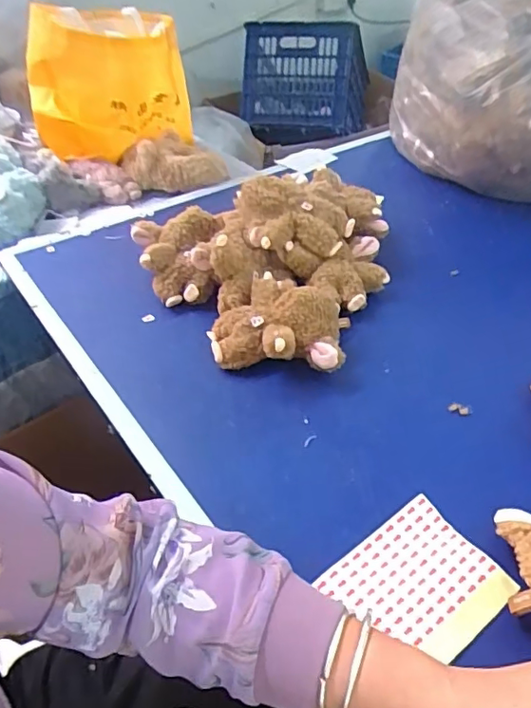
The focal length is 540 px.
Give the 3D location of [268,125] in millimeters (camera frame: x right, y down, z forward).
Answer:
(10, -640, 1556)

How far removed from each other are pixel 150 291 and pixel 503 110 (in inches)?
20.12

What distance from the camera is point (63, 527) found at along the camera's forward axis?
1.016 feet

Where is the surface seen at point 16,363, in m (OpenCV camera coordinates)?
(-0.352, 0.015, 0.787)

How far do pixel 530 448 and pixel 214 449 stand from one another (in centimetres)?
29.4

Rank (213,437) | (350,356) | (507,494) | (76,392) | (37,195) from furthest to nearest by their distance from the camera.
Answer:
(76,392), (37,195), (350,356), (213,437), (507,494)

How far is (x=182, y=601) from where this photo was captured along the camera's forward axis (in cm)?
33.7

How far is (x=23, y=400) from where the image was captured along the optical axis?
0.83m

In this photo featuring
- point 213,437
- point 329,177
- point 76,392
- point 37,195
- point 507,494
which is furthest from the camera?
point 76,392

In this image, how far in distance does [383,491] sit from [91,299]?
0.41 meters

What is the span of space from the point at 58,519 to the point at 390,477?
0.901 feet

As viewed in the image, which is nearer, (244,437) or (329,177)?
(244,437)

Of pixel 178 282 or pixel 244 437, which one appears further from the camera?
pixel 178 282

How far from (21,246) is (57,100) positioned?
25.5 centimetres

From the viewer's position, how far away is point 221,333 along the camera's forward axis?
0.58m

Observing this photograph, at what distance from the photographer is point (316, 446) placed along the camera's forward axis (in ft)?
1.63

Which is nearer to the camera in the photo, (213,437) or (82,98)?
(213,437)

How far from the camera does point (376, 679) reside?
0.958ft

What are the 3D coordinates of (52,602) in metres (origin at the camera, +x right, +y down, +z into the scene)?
(-0.120, 0.141, 0.306)

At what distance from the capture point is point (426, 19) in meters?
0.83

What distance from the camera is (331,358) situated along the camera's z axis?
53.5 centimetres

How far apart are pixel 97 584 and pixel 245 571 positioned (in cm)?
9.0

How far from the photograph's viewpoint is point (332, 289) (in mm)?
617
